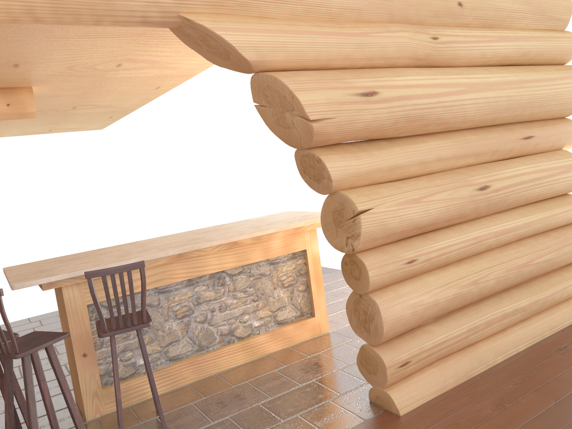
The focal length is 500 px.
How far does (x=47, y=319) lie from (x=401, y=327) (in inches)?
237

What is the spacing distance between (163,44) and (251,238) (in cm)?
193

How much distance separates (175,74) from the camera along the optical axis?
566cm

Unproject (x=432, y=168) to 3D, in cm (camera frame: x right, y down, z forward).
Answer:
(116, -37, 394)

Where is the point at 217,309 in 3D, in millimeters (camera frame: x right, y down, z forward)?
(-662, 908, 4752)

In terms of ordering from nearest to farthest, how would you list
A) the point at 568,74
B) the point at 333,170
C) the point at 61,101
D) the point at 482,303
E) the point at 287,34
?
the point at 287,34 < the point at 333,170 < the point at 482,303 < the point at 568,74 < the point at 61,101

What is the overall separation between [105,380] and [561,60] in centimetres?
519

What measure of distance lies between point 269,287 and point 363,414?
1747 millimetres

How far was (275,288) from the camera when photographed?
5.08 metres

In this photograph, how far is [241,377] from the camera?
4.50 metres

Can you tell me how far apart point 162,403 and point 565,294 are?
387 cm

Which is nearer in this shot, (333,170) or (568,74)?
(333,170)

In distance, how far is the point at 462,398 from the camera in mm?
3625

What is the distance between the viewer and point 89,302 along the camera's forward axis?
13.3 feet

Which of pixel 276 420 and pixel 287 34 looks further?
pixel 276 420

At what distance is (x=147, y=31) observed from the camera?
3.90 metres

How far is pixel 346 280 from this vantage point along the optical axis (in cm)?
367

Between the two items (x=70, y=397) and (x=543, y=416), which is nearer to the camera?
(x=543, y=416)

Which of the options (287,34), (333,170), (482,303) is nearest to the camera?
(287,34)

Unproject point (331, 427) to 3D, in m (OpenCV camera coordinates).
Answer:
(0.32, 1.50, 3.48)

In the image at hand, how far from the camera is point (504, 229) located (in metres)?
4.26

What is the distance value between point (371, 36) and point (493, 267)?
216cm

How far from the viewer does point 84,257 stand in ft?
15.1
